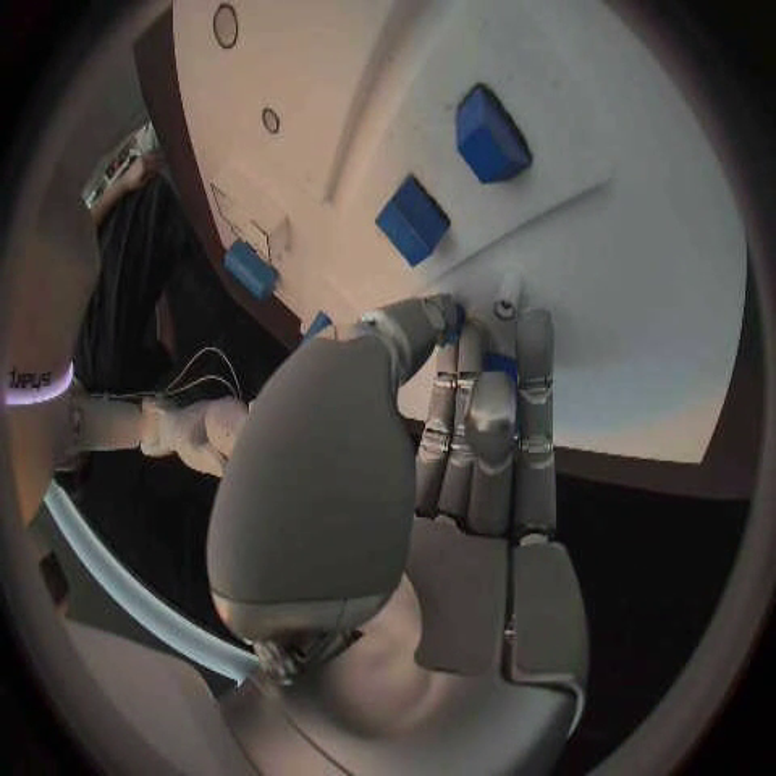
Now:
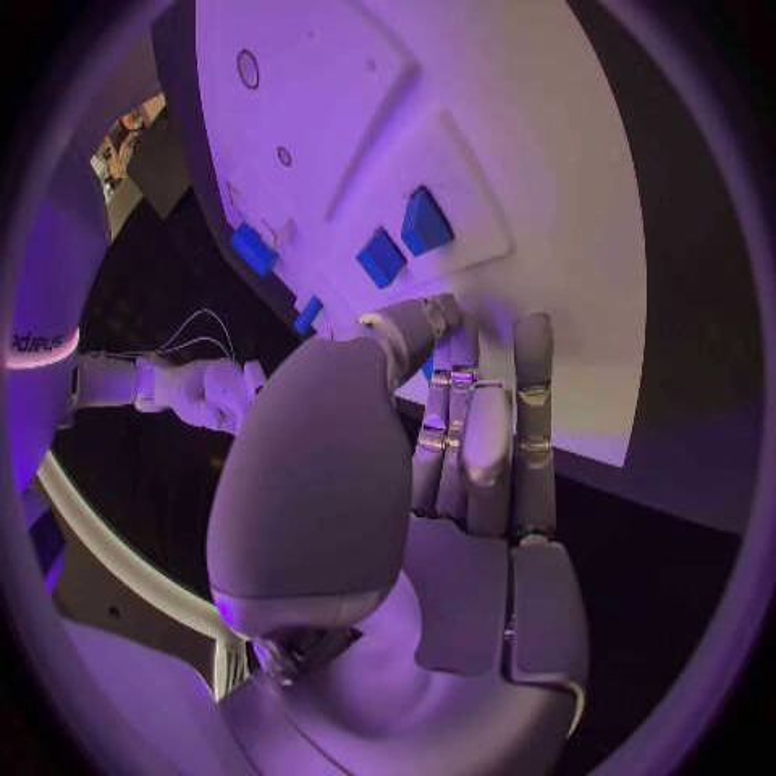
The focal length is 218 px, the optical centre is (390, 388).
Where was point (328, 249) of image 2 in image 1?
[334, 243]
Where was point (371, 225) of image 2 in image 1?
[393, 179]
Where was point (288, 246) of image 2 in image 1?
[286, 255]
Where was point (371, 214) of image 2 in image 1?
[392, 163]
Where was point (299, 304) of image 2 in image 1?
[304, 326]
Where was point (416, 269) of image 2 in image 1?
[460, 230]
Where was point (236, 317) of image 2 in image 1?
[243, 353]
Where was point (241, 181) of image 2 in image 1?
[226, 178]
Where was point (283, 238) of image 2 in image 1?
[279, 244]
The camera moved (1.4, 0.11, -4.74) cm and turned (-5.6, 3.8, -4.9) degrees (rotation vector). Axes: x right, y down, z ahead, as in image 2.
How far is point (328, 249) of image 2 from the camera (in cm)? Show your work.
In image 1: (334, 243)
Lens distortion: too large to triangulate
Depth ≈ 16.8 cm
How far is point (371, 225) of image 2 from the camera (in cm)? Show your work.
In image 1: (393, 179)
Lens distortion: too large to triangulate
Depth ≈ 11.5 cm
